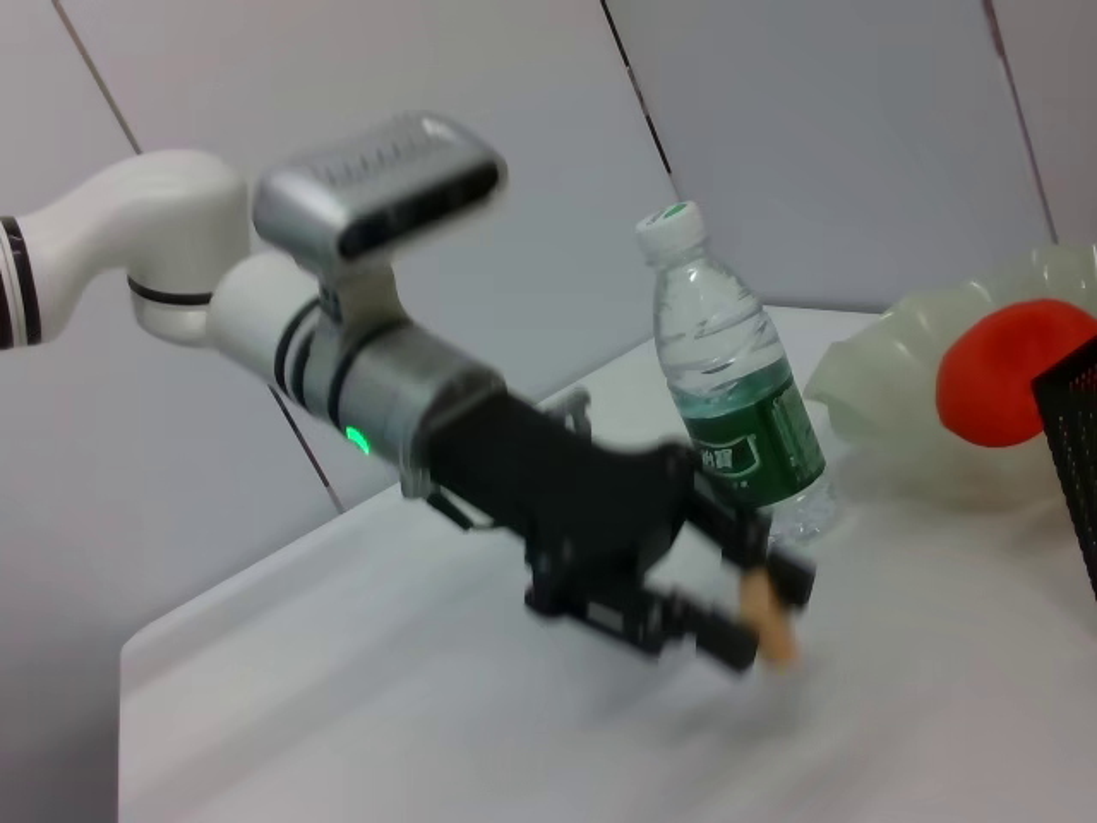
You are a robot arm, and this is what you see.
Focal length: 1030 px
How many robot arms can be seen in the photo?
There is one robot arm in view.
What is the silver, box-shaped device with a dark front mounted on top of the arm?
It looks like a camera.
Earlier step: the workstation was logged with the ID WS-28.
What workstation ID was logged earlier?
WS-28
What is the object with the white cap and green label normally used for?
It is normally used for holding a drink such as water.
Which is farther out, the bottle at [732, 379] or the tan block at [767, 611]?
The bottle.
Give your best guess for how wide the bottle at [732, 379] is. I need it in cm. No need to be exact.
6 centimeters.
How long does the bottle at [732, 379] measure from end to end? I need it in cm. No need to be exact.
18 centimeters.
